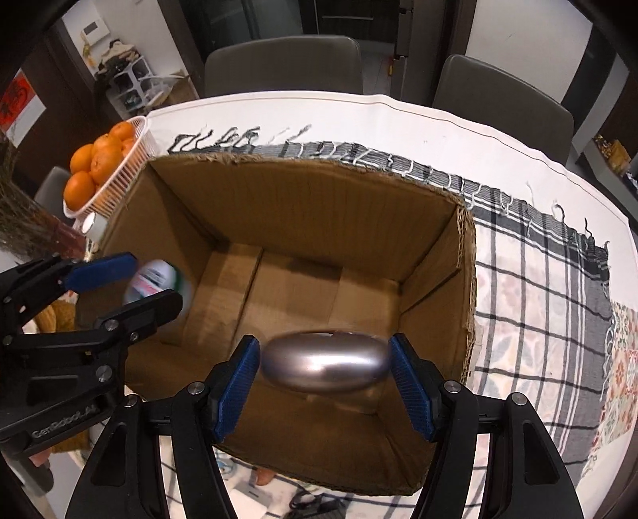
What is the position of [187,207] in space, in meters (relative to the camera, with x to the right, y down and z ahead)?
(-0.131, -0.065, 0.206)

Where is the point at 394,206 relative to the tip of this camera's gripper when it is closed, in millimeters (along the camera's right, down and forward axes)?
(40, -75, 2)

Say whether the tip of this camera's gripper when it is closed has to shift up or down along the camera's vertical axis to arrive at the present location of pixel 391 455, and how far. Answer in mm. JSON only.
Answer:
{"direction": "down", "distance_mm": 70}

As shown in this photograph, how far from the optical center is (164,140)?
1.273 ft

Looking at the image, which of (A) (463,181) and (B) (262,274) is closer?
(B) (262,274)

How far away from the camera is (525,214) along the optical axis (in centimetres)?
26.8

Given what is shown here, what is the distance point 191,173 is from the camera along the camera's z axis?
0.151m

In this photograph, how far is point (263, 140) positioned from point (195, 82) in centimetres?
148.7

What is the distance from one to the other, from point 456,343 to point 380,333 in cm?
13.6

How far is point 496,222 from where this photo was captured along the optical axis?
267mm

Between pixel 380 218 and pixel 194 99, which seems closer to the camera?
pixel 380 218

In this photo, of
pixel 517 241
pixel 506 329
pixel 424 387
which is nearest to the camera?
pixel 424 387

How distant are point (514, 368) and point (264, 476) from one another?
0.986 feet

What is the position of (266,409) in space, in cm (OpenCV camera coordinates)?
(-4.1, 9.8, 15.8)

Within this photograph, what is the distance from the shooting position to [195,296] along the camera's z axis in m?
0.255

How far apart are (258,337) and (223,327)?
4.1 centimetres

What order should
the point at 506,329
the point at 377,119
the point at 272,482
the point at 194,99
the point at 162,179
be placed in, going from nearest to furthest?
1. the point at 162,179
2. the point at 272,482
3. the point at 506,329
4. the point at 377,119
5. the point at 194,99

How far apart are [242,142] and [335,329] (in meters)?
0.325

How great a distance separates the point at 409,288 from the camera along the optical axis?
213mm

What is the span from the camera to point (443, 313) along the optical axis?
0.123 m

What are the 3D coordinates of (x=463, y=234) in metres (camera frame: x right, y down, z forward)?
(0.071, -0.021, 0.109)

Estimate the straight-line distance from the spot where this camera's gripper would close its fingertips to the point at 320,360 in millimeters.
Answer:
33

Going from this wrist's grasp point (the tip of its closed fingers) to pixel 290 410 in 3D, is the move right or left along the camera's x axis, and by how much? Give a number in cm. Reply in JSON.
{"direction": "left", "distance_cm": 2.6}

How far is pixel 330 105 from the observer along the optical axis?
367mm

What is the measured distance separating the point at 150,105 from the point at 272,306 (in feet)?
5.680

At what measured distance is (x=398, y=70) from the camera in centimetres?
104.0
